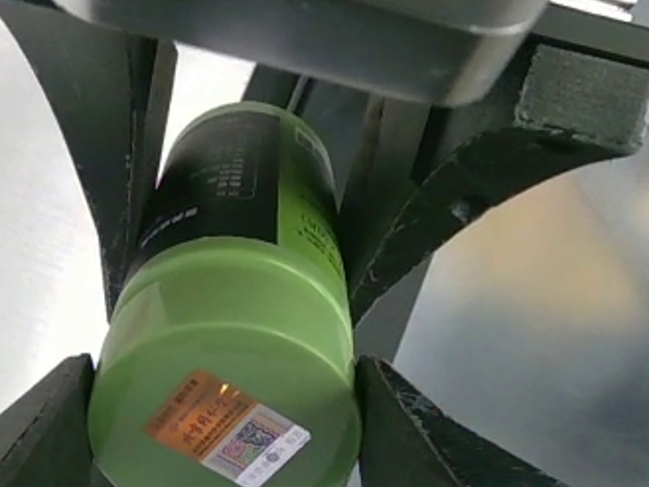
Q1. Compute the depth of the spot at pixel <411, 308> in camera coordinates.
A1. about 20.5 inches

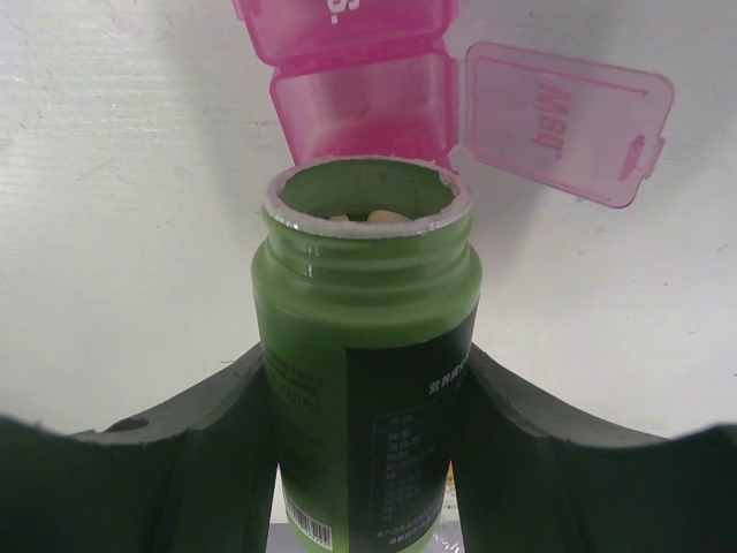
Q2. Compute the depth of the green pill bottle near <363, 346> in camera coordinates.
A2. about 3.3 inches

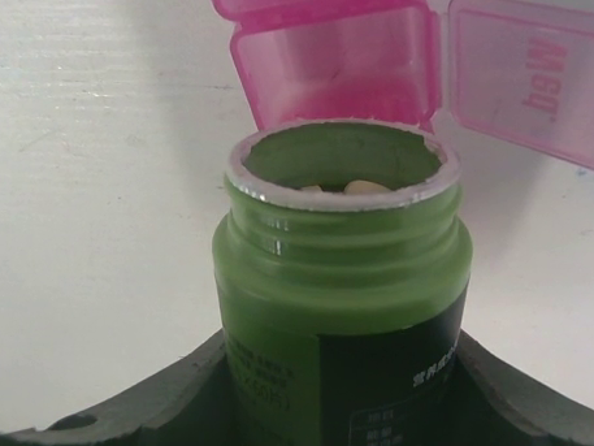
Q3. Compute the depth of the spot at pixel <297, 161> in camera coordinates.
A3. about 4.2 inches

